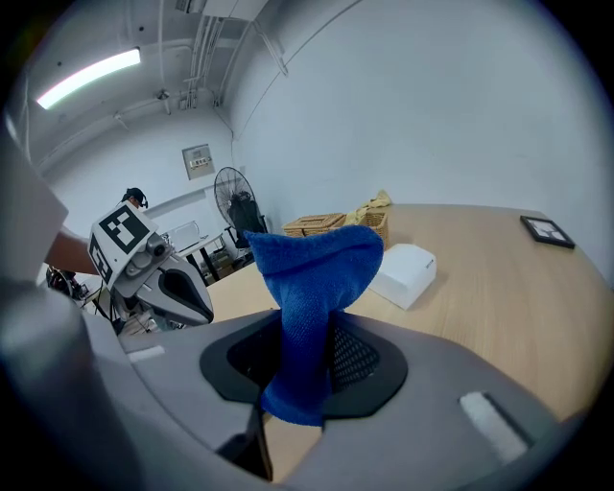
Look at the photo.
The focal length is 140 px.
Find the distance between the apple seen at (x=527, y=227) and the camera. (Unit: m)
no apple in this image

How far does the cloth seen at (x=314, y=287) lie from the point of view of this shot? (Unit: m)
0.09 meters

